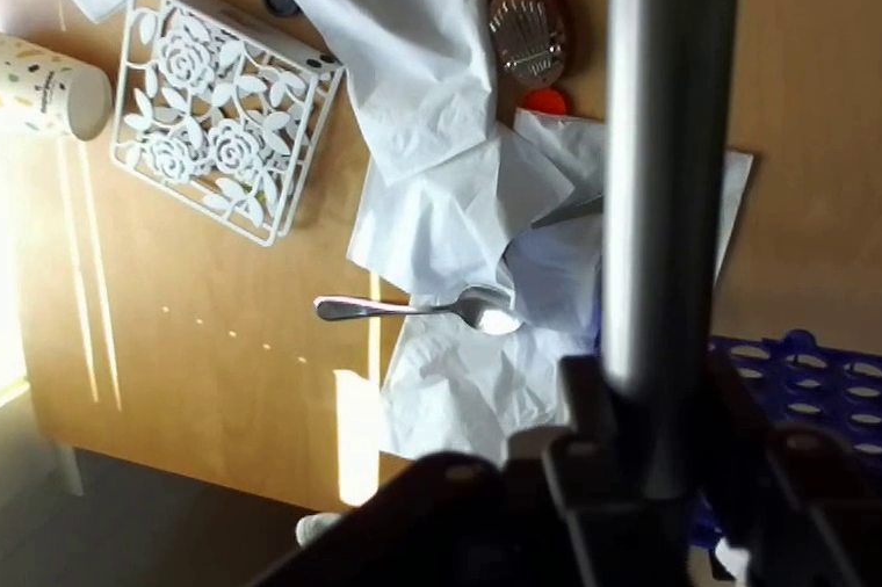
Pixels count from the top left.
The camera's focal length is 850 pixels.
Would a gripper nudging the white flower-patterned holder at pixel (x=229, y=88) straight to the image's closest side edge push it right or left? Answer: left
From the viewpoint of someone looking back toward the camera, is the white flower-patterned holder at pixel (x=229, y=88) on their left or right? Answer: right
